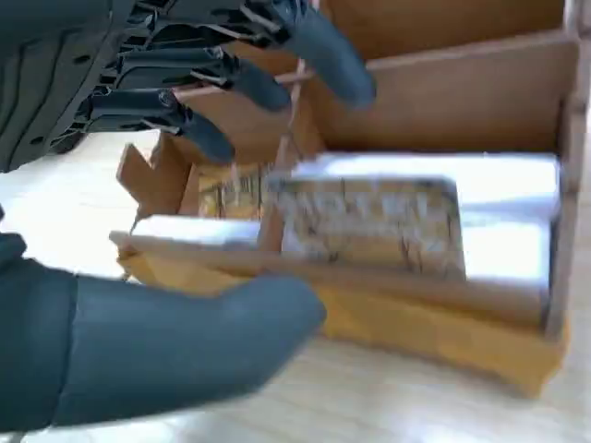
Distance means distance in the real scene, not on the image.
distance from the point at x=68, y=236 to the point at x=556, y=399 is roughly 35.7 cm
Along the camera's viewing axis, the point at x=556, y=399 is 14.8 cm out.
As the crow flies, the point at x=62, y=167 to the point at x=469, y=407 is 47.1 cm.
